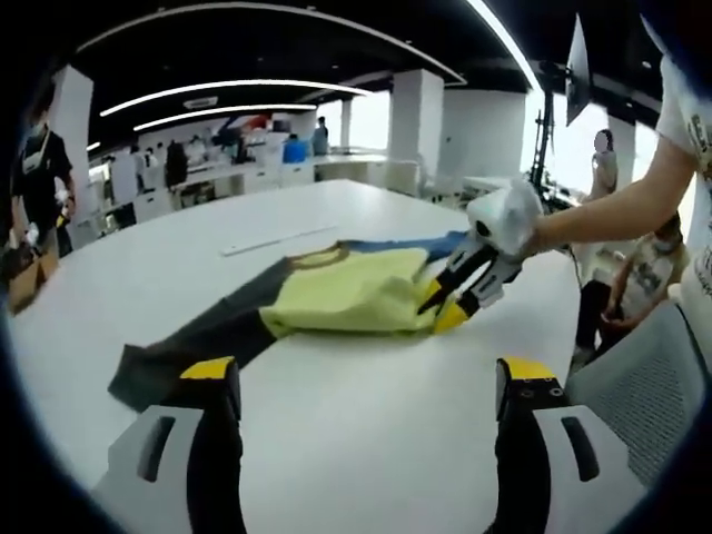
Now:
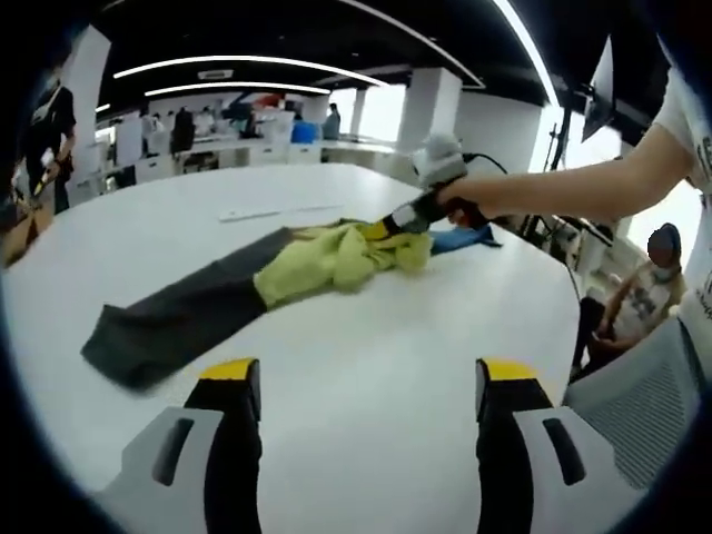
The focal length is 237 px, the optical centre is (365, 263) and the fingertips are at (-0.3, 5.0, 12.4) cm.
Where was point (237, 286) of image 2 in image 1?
[246, 321]
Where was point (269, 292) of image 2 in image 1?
[276, 324]
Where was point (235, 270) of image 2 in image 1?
[242, 305]
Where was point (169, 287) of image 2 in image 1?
[184, 327]
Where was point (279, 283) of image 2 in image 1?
[286, 314]
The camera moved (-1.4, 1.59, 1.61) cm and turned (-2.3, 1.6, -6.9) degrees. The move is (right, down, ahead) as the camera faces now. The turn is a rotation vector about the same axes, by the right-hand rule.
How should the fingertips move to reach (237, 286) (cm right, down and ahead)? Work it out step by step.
In image 1: (246, 321)
Lens distortion: too large to triangulate
Estimated depth ≈ 22.7 cm
Right of the camera ≈ -13.7 cm
Down from the camera ≈ 2.4 cm
From the fingertips = (right, down, depth) − fingertips = (-13.7, 2.4, 22.7) − (-0.3, 5.0, 12.4) = (-13.4, -2.6, 10.3) cm
Between the fingers? no
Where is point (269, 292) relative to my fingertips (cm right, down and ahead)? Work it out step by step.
In image 1: (276, 324)
Lens distortion: too large to triangulate
Estimated depth ≈ 23.5 cm
Right of the camera ≈ -10.1 cm
Down from the camera ≈ 3.0 cm
From the fingertips = (right, down, depth) − fingertips = (-10.1, 3.0, 23.5) − (-0.3, 5.0, 12.4) = (-9.8, -2.0, 11.1) cm
Between the fingers? no
